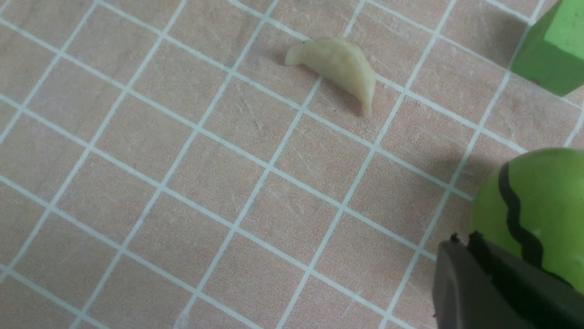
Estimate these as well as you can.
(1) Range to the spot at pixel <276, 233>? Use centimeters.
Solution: 24.1 cm.
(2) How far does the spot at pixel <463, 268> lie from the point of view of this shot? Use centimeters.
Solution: 9.4 cm.
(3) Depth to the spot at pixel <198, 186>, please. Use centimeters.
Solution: 24.6 cm.
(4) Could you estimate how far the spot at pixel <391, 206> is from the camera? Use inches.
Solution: 9.6 in.
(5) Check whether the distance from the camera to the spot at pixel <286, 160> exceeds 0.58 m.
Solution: No.
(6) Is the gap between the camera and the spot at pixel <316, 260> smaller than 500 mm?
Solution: Yes.
